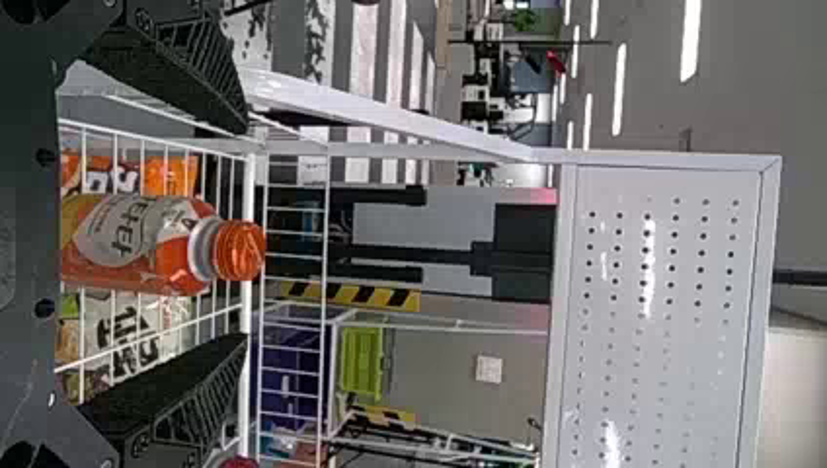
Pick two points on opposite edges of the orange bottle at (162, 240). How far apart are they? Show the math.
Physical span ≈ 6.1 cm
Edges: (160, 293), (164, 197)
Apparent span = √((164 - 160)² + (293 - 197)²) = 96 px
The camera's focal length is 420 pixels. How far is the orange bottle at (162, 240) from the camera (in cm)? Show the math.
Distance from the camera = focal length · physical span / apparent span = 420 · 6.1 / 96 = 26.7 cm
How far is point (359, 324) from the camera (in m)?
1.847
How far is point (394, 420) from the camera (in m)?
2.093
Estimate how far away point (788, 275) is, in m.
1.164
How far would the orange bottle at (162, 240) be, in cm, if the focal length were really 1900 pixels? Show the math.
Distance from the camera = focal length · physical span / apparent span = 1900 · 6.1 / 96 = 120.7 cm
